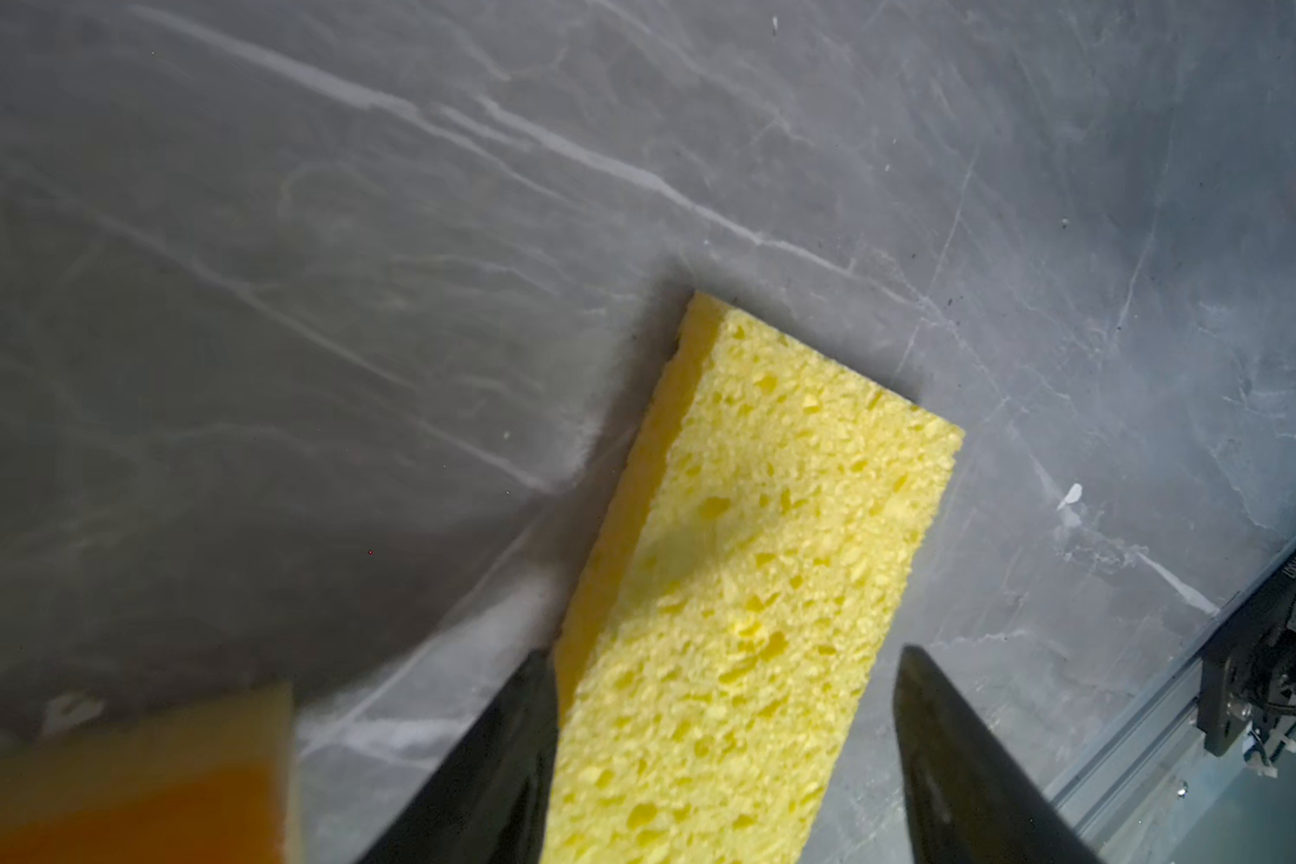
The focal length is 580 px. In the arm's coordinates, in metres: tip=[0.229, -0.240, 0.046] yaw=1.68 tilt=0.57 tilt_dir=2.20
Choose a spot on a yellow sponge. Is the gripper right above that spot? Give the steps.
Yellow sponge: at (746, 559)
Spot straight below the gripper: (670, 615)
Error right in the image ≈ 0.017 m
Error up in the image ≈ 0.006 m
Image right, in the arm's axes = (cos(yaw), sin(yaw)) = (cos(1.68), sin(1.68)) = (-0.109, 0.994)
Image up, in the arm's axes = (-sin(yaw), cos(yaw)) = (-0.994, -0.109)
Move = error right × image right + error up × image up = 0.017 × (-0.109, 0.994) + 0.006 × (-0.994, -0.109) = (-0.008, 0.016) m
Goal = tip + move = (0.229, -0.240) + (-0.008, 0.016) = (0.221, -0.224) m
Distance to move = √((-0.008)² + 0.016²) = 0.018 m
Lined up (within 0.02 m)? 0.018 < 0.02, so yes
